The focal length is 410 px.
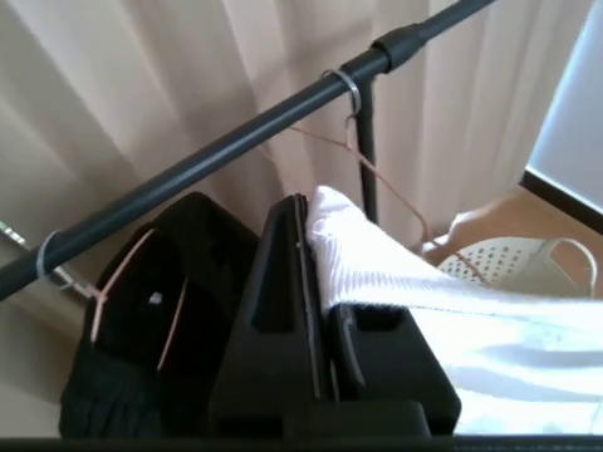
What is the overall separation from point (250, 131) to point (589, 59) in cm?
125.2

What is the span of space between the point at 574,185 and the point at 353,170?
3.143ft

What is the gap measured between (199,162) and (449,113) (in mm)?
840

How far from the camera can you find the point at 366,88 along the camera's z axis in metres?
0.398

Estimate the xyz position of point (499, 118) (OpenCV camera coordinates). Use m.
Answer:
(0.567, -0.307, 1.195)

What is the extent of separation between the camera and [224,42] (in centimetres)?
54.3

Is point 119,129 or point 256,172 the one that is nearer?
point 119,129

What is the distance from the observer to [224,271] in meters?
0.575

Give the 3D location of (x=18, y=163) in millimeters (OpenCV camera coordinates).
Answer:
(-353, -78, 492)

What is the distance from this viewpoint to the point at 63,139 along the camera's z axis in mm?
515

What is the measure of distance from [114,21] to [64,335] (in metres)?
0.555

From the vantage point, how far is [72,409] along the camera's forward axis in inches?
14.08

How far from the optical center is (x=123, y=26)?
47.1cm

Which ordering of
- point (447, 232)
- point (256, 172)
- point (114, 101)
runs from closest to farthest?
point (114, 101) → point (256, 172) → point (447, 232)

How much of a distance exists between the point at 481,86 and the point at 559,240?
45.6 centimetres

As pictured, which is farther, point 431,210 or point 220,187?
point 431,210

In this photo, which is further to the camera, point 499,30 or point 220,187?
point 499,30

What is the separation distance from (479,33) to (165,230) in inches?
31.36

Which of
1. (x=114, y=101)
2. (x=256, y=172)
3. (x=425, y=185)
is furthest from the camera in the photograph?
(x=425, y=185)

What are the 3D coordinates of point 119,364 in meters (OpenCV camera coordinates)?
(-0.170, 0.131, 0.376)

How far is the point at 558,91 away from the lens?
131.2cm

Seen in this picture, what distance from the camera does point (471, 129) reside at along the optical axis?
3.728 ft

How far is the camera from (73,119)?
49.7cm
